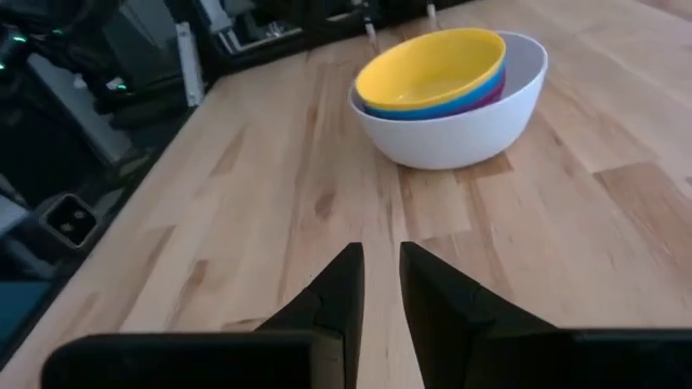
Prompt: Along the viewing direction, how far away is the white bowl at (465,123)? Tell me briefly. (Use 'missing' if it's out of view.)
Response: About 24.9 cm from the camera.

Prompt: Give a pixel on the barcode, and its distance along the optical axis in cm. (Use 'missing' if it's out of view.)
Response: missing

